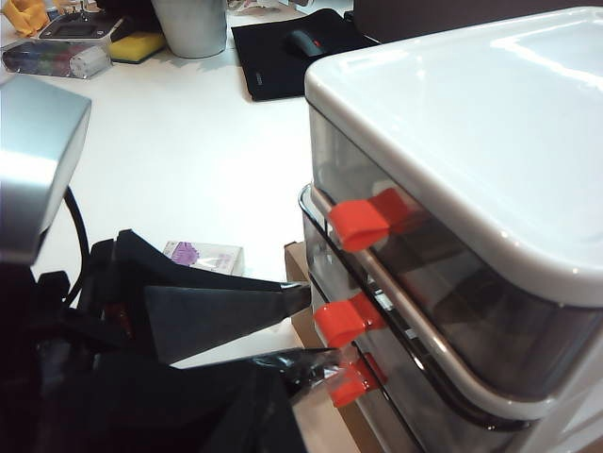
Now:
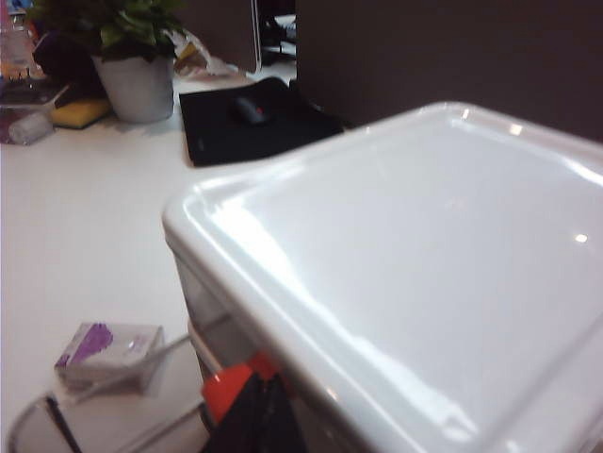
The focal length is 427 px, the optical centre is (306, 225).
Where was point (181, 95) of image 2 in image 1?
[234, 28]
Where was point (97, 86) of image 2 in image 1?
[150, 19]
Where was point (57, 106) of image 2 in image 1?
[112, 39]
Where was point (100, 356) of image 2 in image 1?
hidden
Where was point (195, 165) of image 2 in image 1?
[254, 99]
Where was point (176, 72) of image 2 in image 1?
[227, 4]
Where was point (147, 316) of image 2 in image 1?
[224, 240]
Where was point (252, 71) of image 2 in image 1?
[304, 4]
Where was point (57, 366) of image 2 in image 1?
hidden
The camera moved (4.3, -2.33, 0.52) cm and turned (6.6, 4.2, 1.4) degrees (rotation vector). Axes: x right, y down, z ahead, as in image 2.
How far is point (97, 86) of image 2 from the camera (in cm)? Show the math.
Match in image 1: (150, 19)
Lens distortion: small
Without the rotation = (150, 19) rotated by (-6.6, -4.2, -1.4) degrees = (117, 76)
Parallax in x = 117 - 97 = 20 px
Pixels from centre = 117 - 306 = -189 px
Depth = (focal length * move right - pixels from centre * move ahead) / parallax = (427 * 4.3 - (-189) * 0.52) / 20 = (1836.1 - (-98.28)) / 20 = 1934.38 / 20 = 96.7 cm
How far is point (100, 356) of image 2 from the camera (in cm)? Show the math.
Match in image 1: hidden, so can't triangulate
Depth ≈ 36.3 cm
